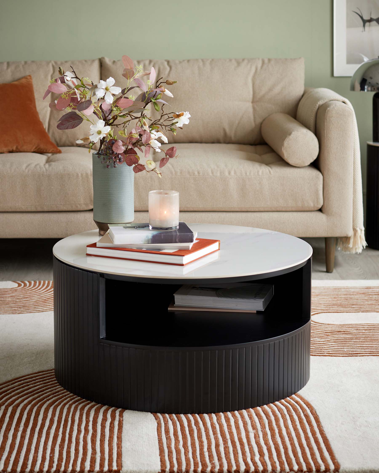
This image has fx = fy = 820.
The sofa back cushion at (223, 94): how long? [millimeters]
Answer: 936 mm
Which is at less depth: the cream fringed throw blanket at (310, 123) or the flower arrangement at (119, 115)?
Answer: the flower arrangement
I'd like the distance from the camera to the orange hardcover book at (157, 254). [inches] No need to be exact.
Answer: 86 in
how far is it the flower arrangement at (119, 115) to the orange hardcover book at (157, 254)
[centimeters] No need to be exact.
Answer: 45 cm
